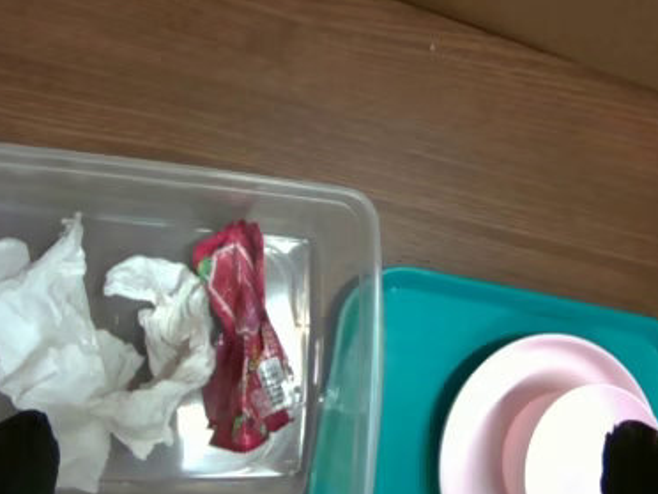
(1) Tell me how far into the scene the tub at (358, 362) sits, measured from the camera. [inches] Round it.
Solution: approx. 12 in
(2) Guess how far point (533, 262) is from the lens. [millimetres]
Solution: approx. 458 mm
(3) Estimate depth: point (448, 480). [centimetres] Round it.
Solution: approx. 39 cm
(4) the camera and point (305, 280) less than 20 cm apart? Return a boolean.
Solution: false
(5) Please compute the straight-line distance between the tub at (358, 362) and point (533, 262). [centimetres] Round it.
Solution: approx. 21 cm
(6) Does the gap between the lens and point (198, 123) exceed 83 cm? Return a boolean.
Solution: false
